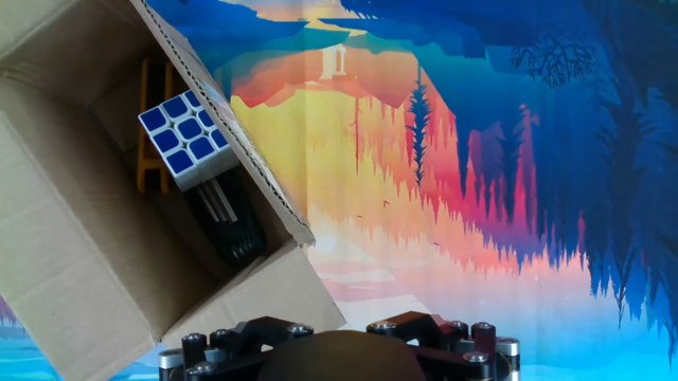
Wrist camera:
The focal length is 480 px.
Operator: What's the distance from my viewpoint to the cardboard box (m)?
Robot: 0.302
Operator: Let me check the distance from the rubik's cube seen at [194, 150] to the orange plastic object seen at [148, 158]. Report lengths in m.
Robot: 0.079
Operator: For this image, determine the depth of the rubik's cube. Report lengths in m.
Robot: 0.363
